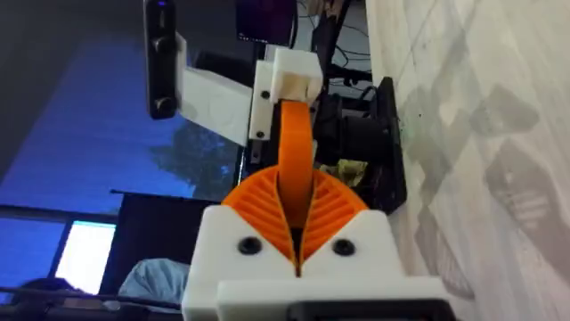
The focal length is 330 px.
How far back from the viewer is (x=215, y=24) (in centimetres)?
262.8

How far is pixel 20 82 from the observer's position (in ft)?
7.55

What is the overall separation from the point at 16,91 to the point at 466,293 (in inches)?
115.27

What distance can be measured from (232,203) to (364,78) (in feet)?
3.19

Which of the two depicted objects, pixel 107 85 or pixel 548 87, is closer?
pixel 548 87

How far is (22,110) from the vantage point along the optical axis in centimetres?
224.1

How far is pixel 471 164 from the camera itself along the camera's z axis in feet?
0.94

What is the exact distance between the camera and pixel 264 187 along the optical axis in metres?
0.17

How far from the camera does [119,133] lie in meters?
2.28

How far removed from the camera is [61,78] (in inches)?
92.52

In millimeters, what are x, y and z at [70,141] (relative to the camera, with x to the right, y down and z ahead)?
(-1488, -99, 2217)

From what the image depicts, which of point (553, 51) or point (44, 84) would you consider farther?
point (44, 84)

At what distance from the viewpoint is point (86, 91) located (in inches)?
92.27

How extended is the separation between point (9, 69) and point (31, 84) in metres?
0.20

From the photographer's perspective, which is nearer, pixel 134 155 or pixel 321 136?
pixel 321 136

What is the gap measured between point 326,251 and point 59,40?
9.929ft

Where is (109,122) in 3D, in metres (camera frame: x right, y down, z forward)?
(-1.264, -0.234, 2.297)

